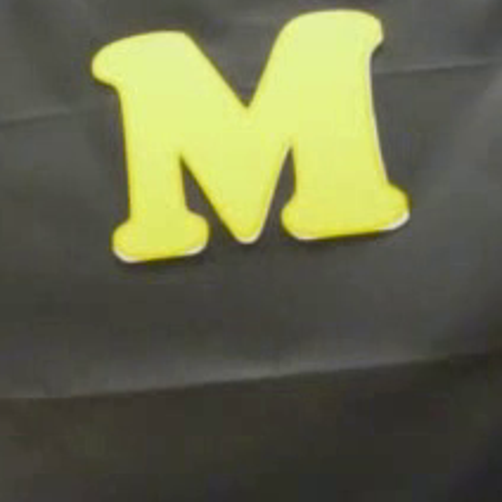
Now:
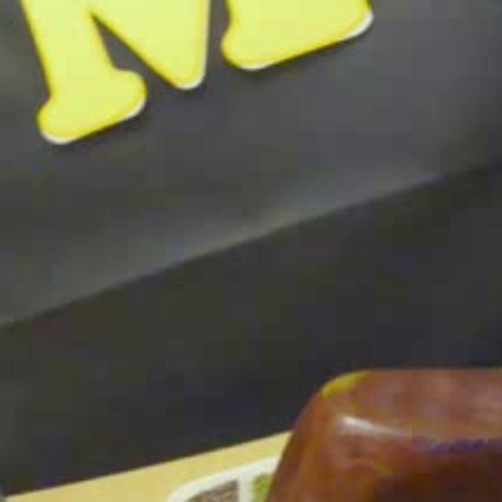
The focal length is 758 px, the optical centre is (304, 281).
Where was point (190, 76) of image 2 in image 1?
[249, 233]
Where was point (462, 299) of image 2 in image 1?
[424, 457]
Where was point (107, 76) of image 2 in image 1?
[180, 215]
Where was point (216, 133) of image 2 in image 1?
[260, 282]
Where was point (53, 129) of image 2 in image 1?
[123, 247]
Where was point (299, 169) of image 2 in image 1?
[319, 327]
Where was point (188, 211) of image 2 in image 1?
[217, 342]
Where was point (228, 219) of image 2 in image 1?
[249, 355]
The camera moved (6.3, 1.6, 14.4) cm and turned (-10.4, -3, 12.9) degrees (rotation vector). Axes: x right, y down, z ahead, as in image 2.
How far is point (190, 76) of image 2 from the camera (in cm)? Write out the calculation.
Same point in image 1: (249, 233)
Lens distortion: too large to triangulate
Depth ≈ 72.3 cm
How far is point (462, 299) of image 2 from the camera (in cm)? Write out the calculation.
Same point in image 1: (424, 457)
Lens distortion: too large to triangulate
Depth ≈ 77.5 cm
